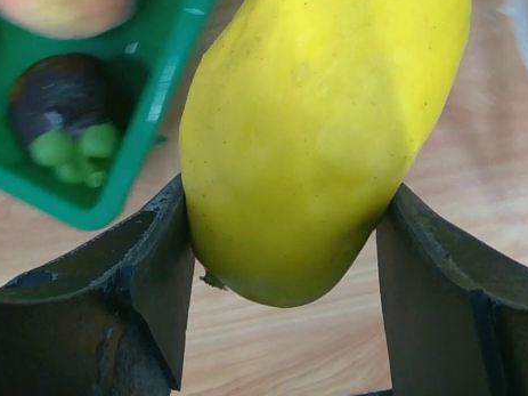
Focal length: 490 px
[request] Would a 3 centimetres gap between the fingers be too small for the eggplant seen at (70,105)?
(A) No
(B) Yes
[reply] B
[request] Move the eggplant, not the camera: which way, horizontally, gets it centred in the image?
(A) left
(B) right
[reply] B
